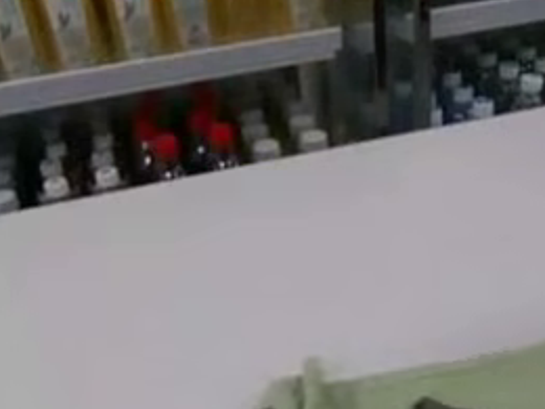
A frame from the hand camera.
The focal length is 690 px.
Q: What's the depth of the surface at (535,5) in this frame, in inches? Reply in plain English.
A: About 38.6 inches.
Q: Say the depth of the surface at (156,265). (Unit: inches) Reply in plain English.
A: Somewhere near 13.3 inches.
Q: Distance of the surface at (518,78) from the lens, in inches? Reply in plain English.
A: Roughly 42.3 inches from the viewpoint.
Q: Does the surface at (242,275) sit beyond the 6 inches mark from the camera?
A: Yes.
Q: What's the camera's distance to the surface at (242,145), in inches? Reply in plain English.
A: I'd say 41.5 inches.
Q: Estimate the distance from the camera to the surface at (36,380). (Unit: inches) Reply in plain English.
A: About 10.9 inches from the camera.
